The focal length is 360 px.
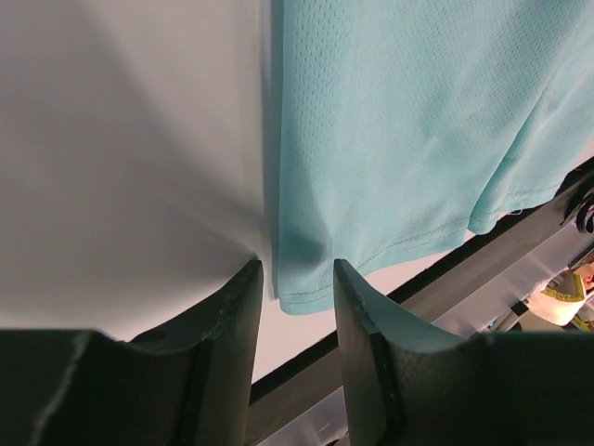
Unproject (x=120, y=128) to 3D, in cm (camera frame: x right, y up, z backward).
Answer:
(-4.1, 2.2, -8.5)

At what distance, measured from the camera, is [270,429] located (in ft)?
1.149

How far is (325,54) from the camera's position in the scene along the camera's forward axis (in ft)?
0.305

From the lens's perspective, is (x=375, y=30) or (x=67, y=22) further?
(x=375, y=30)

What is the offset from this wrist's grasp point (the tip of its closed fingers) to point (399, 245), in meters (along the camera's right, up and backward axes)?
(0.056, 0.006, -0.044)

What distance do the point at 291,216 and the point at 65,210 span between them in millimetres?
71

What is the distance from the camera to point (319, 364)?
291 mm

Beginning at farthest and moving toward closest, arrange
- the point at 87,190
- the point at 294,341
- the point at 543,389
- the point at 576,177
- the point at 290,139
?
the point at 576,177 > the point at 294,341 > the point at 290,139 > the point at 87,190 > the point at 543,389

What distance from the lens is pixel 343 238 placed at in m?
0.159

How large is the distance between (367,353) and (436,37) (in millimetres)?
96

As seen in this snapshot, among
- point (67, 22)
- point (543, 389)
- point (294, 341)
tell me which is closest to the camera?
point (543, 389)

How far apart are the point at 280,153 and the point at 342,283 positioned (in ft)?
0.155

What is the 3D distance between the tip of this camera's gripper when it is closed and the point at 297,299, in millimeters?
30

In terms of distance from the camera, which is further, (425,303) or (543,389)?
(425,303)

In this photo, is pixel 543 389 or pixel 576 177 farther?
pixel 576 177

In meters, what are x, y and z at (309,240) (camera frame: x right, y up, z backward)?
(0.005, -0.007, -0.147)

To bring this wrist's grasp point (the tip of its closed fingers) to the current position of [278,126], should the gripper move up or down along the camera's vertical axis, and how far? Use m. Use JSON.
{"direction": "up", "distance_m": 0.046}

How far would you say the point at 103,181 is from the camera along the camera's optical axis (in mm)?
92

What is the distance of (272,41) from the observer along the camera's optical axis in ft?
0.296

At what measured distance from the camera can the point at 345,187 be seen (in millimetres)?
138

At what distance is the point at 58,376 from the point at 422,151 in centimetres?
14.7

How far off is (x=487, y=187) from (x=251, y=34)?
0.154 metres

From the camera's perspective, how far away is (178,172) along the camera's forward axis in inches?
3.99

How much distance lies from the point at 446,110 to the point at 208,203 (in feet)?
0.318

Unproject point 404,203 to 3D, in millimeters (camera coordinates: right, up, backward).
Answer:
(50, 9, -171)

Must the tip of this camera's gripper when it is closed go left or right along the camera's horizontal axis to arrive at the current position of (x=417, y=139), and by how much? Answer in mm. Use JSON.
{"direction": "right", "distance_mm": 50}

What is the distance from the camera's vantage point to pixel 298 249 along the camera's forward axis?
0.149 m
